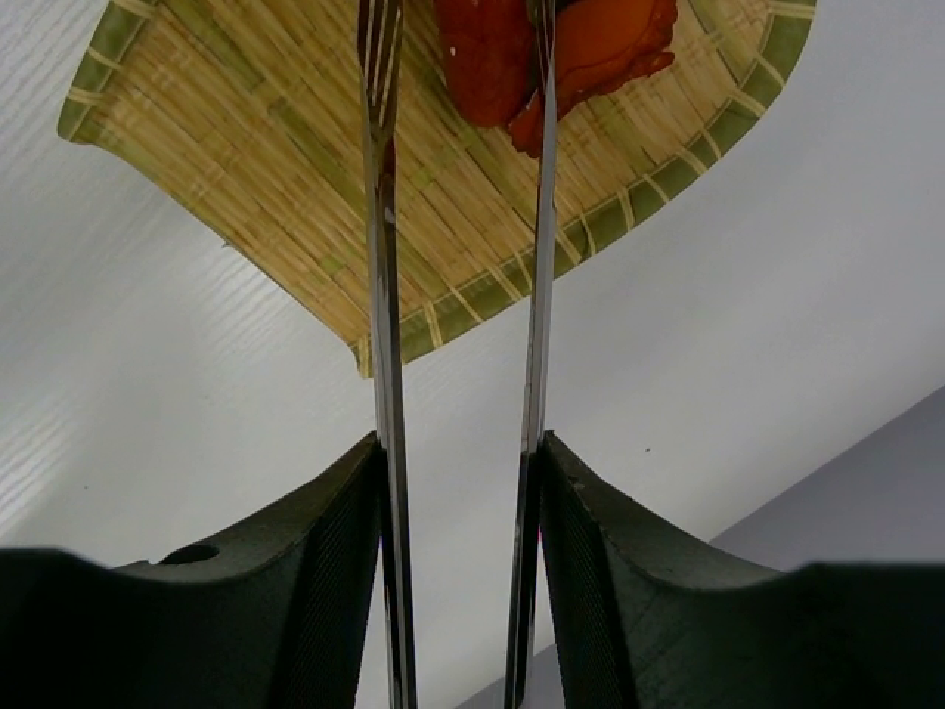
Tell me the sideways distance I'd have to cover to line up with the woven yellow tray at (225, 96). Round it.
left by 7 cm
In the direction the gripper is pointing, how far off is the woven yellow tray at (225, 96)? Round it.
9 cm
